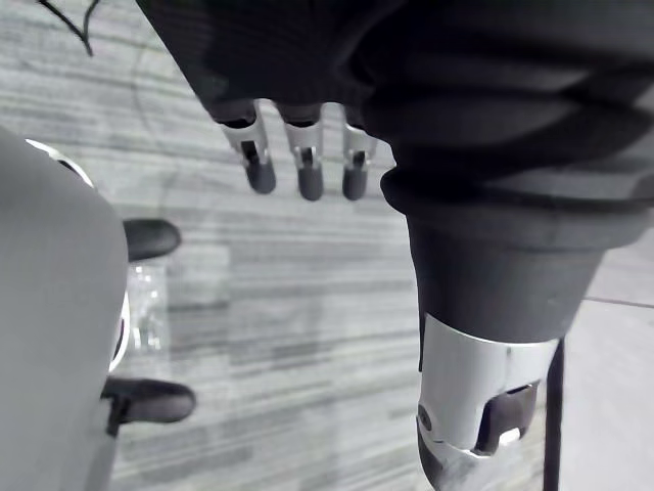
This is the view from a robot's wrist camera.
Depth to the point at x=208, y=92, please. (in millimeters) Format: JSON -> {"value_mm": 78}
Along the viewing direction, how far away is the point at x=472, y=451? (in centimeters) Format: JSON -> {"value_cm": 7.4}
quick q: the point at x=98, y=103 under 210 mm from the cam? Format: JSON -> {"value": false}
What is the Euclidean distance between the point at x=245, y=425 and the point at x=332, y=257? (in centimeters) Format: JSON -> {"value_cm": 39.0}
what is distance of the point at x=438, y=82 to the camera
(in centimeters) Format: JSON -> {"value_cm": 4.6}
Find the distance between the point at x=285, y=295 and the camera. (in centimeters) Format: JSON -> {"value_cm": 65.6}
